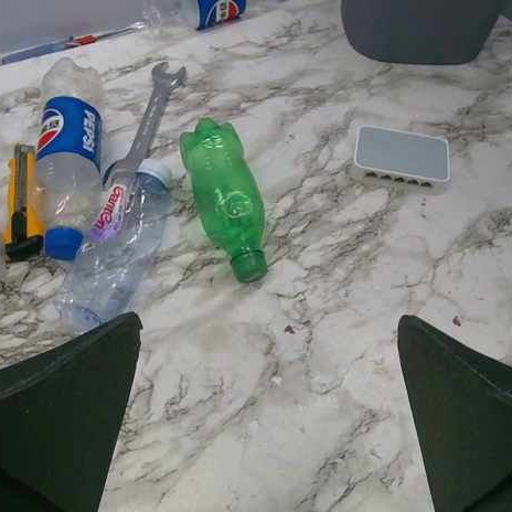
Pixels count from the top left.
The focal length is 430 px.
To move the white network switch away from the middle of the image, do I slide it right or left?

Right.

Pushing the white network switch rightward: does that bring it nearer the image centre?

No.

